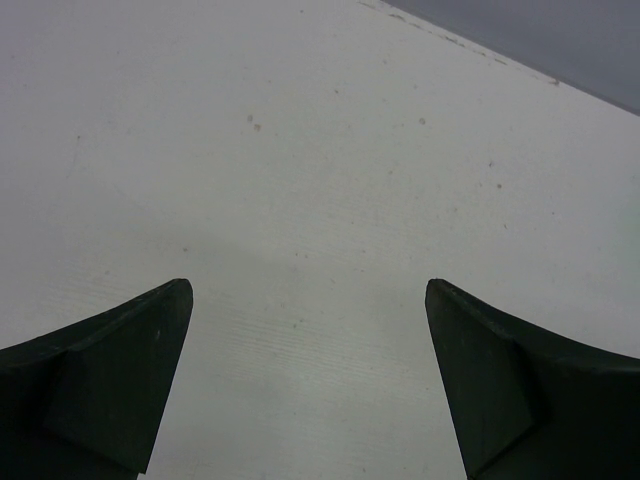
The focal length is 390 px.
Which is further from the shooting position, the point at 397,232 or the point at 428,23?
the point at 428,23

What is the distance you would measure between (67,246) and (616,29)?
62.8 cm

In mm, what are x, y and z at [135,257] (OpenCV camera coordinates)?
(-140, 11, 285)

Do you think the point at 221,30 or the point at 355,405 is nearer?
the point at 355,405

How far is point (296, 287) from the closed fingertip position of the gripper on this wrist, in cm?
16.6

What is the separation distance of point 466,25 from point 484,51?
40mm

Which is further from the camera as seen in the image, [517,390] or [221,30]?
[221,30]

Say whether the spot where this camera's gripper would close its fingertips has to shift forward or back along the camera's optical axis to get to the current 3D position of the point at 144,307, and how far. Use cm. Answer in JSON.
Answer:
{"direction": "back", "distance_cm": 3.8}

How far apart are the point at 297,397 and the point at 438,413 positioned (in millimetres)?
117

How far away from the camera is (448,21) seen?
493 millimetres

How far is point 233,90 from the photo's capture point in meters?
0.363

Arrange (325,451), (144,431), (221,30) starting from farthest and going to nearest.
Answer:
(221,30) > (325,451) > (144,431)

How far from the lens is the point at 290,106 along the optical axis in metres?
0.375

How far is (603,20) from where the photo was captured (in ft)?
1.514

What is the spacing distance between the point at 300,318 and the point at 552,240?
11.45 inches

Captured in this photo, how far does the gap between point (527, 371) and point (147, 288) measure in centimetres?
26.4

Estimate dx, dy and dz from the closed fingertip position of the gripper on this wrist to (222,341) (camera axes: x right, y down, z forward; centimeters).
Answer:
(-6.7, 4.7, 13.4)

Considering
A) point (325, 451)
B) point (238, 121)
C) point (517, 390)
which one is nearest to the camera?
point (517, 390)

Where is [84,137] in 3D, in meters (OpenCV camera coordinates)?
(-0.192, -0.084, 0.306)

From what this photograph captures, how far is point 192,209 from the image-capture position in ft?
1.019

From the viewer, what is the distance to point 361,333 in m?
0.315

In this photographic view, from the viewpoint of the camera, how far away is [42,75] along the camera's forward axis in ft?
1.029

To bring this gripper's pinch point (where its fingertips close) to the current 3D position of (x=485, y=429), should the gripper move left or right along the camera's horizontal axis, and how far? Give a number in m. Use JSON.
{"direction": "right", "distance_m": 0.049}

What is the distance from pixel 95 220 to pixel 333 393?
0.219m

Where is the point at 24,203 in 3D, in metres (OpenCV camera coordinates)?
(-0.216, -0.028, 0.276)

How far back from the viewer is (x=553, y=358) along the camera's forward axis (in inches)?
2.86

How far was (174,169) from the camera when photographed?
1.043 ft
